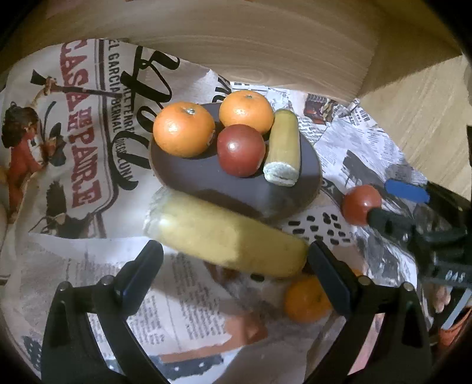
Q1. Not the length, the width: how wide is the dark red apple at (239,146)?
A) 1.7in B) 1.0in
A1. A

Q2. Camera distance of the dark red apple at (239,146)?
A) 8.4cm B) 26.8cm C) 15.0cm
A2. C

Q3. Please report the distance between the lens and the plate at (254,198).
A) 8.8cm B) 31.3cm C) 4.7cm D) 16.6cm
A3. D

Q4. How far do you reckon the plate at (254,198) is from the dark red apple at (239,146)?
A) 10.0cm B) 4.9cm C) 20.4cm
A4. B

